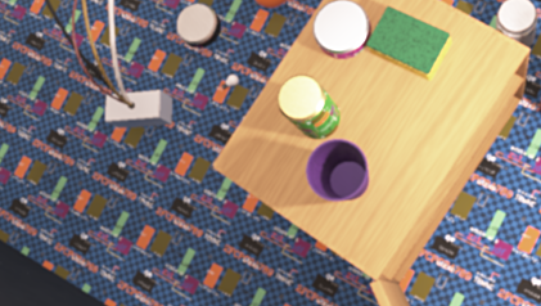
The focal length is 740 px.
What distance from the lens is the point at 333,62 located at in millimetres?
1133

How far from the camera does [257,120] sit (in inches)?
45.26

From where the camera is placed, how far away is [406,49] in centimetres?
106.5

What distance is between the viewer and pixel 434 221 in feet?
4.257

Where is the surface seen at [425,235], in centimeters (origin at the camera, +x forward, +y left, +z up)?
(129.7, -27.4, -14.6)

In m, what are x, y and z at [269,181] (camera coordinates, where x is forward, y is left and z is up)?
(1.125, 0.001, -0.044)

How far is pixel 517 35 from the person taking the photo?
4.006 feet

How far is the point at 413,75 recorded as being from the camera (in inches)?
43.04

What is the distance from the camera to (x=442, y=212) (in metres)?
1.297

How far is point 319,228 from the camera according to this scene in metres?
1.089

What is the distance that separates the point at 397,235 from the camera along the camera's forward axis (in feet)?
3.457
